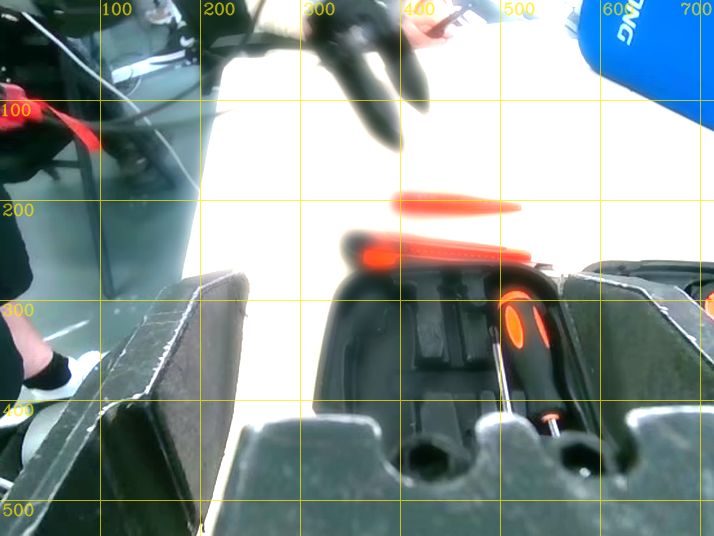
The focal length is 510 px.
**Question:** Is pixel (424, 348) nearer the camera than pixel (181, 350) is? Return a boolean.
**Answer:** false

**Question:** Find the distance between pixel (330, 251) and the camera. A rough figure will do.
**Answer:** 0.38 m

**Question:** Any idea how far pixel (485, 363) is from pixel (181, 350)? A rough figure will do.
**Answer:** 0.25 m

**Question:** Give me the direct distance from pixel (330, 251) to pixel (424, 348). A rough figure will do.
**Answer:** 0.12 m

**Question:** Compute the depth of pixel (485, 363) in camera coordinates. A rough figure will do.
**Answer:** 0.29 m

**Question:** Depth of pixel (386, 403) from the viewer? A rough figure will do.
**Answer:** 0.28 m

